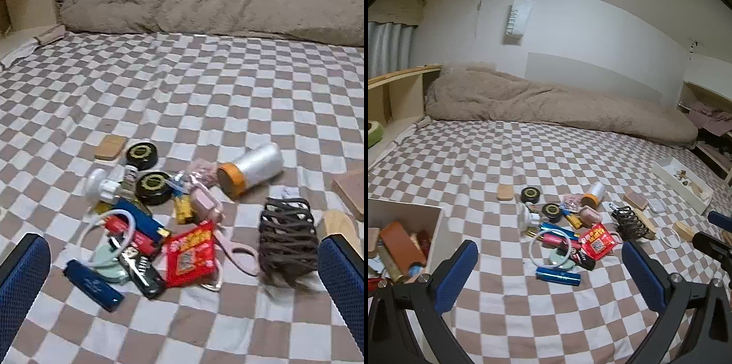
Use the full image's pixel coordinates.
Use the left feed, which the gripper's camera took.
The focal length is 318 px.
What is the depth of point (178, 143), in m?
0.505
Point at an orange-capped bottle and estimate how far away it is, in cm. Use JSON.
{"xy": [249, 172], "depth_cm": 38.7}
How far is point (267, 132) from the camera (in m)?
0.499
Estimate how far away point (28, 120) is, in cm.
58.5
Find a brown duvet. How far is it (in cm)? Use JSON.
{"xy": [285, 3], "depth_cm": 81.2}
